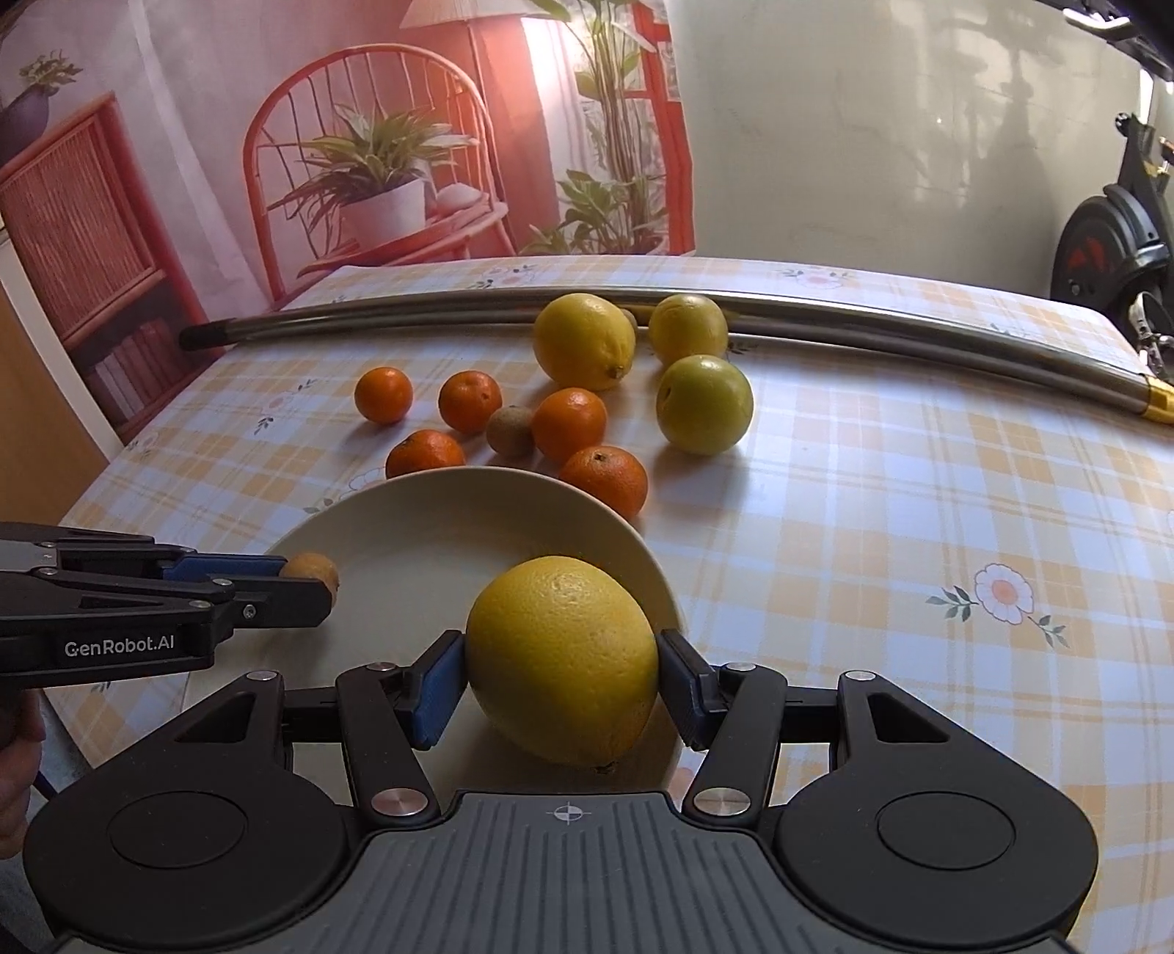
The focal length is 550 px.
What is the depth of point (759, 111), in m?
0.962
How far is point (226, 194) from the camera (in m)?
0.548
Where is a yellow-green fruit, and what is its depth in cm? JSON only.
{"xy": [560, 647], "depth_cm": 11.9}
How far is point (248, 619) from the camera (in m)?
0.161
